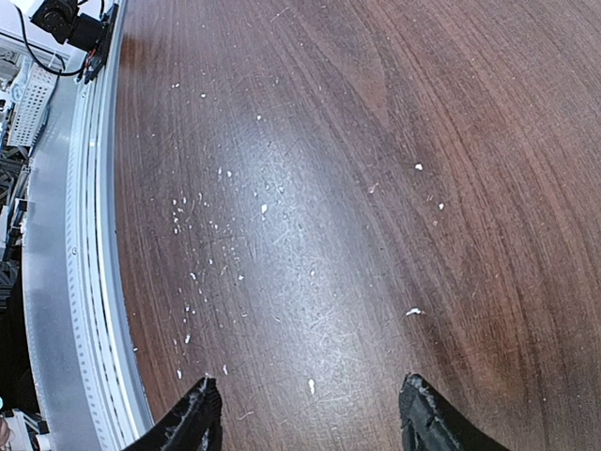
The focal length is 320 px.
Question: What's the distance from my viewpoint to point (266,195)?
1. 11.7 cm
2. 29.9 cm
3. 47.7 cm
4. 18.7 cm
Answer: 4

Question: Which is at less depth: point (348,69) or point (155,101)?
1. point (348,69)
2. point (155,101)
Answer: 1

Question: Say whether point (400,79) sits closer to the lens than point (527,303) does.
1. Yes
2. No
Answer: 2

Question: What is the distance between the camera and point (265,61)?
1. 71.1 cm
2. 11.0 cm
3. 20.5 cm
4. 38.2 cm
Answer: 3

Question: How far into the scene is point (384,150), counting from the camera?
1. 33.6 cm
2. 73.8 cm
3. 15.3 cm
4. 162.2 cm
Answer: 3

